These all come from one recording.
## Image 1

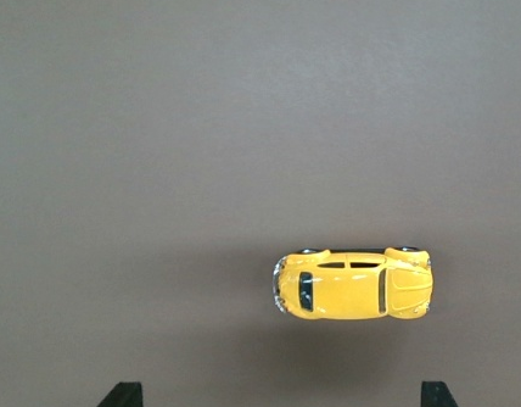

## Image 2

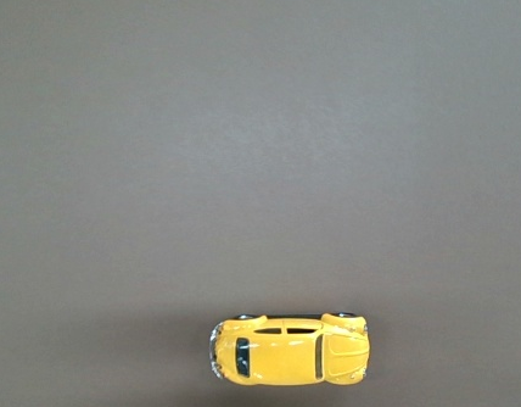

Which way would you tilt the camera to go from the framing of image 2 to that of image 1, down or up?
down
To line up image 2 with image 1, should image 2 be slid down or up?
up
